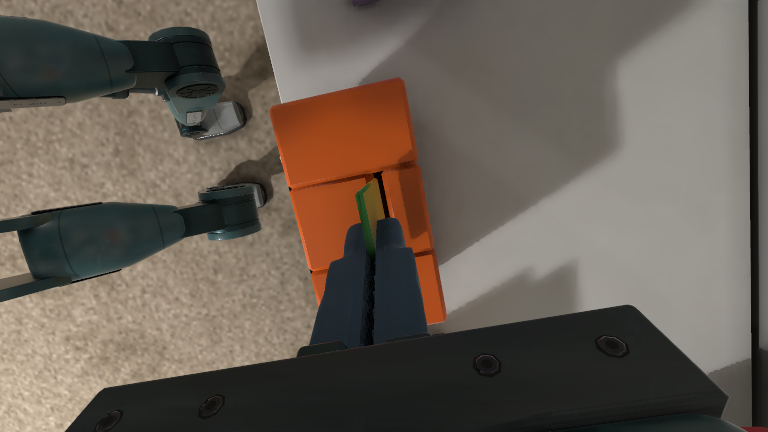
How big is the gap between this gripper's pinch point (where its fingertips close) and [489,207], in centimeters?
19.7

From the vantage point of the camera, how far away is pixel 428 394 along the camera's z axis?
0.05m

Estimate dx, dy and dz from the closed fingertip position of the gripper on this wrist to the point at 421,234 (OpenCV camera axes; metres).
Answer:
(0.029, 0.002, 0.064)

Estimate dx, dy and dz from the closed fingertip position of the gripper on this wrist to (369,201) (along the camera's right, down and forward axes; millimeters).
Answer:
(-3, -17, -16)

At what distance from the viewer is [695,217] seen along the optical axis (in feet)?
1.01

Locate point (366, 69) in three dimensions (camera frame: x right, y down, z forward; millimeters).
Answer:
(-16, -136, 298)

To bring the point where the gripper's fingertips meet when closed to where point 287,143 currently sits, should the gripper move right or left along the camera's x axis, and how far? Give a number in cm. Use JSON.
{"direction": "left", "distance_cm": 6.0}

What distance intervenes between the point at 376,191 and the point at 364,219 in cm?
6.1

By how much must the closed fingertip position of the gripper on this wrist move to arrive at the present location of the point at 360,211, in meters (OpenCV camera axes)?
(-0.006, -0.013, -0.032)

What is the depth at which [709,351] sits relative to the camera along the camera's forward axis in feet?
1.09

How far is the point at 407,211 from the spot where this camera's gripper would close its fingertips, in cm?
6.6

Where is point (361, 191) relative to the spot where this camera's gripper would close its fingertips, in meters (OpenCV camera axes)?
(-0.005, -0.020, -0.030)

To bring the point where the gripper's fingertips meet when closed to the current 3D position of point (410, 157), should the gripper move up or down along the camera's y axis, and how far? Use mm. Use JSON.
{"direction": "up", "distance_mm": 49}

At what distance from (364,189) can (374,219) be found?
0.055 feet

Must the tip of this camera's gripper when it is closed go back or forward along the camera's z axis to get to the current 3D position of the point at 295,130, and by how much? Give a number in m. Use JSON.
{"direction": "forward", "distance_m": 0.056}

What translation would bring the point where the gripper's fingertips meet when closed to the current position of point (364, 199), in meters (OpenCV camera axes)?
(-0.004, -0.017, -0.031)

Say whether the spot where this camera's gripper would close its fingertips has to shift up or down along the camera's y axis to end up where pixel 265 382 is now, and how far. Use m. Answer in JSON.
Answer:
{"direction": "down", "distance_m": 0.021}

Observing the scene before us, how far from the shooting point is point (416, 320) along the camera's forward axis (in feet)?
0.28

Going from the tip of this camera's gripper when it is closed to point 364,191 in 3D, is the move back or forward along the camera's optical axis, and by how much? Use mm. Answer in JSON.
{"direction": "back", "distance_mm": 25}
